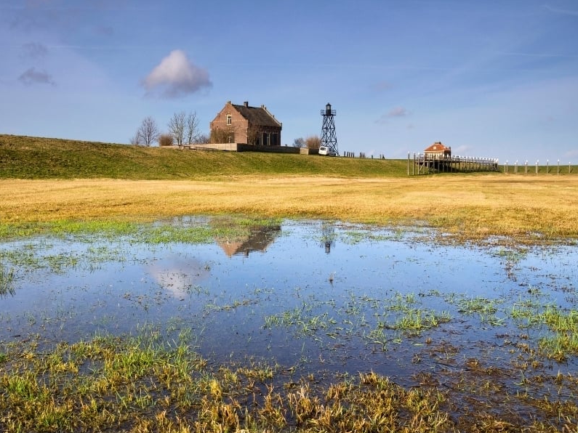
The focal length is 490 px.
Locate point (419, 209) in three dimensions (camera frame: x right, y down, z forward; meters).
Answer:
(6.39, -0.34, 23.95)

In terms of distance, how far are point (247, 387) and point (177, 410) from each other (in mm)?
791

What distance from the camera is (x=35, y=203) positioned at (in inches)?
1014

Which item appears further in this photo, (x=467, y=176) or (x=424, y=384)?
(x=467, y=176)

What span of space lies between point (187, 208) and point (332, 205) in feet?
24.5

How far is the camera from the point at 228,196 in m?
31.2

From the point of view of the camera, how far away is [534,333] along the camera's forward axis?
7025mm

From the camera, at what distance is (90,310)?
26.5ft

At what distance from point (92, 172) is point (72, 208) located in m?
26.9

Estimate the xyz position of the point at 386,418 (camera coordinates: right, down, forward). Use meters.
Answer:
(0.92, 1.90, 4.59)

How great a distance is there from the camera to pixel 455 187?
41.5 metres

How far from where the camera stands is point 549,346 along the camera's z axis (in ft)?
21.3

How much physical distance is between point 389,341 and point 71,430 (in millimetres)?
4057

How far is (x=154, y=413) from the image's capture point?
475 cm

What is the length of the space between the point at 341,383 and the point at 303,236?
1126cm

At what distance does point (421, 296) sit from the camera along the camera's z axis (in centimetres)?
902

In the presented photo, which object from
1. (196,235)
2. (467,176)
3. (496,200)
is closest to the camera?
(196,235)

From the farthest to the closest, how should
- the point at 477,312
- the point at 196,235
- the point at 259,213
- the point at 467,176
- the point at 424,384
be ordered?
1. the point at 467,176
2. the point at 259,213
3. the point at 196,235
4. the point at 477,312
5. the point at 424,384

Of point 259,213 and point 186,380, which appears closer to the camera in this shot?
point 186,380

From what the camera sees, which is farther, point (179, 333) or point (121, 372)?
point (179, 333)

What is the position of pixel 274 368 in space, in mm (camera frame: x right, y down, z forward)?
(-172, 1799, 5758)

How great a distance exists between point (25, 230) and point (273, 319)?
1342 cm

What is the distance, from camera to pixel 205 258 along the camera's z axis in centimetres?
1249
